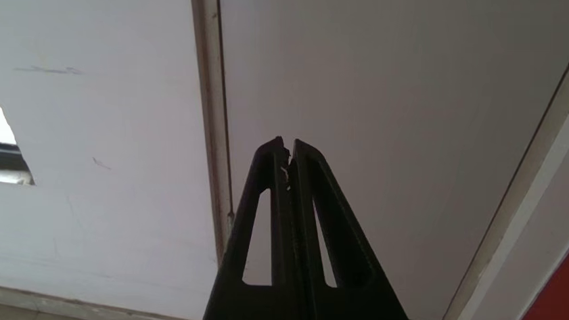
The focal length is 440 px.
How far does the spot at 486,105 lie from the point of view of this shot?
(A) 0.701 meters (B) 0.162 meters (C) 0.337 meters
A
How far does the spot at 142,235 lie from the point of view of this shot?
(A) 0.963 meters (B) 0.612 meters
A
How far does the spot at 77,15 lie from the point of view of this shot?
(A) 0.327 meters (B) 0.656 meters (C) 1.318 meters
B
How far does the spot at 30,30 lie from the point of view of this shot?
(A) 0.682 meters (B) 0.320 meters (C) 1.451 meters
A
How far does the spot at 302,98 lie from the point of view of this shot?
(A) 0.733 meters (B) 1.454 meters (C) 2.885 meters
A
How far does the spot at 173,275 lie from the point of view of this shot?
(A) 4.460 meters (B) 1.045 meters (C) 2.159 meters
B
